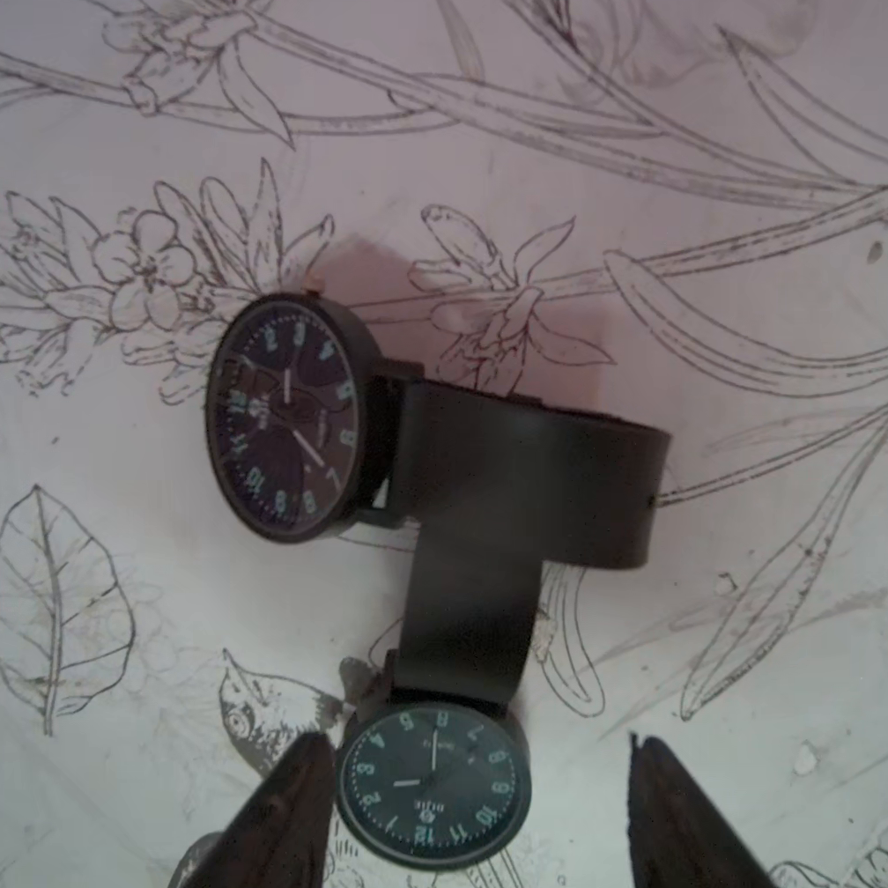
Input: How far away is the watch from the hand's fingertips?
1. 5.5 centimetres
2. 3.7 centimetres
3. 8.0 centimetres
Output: 1.
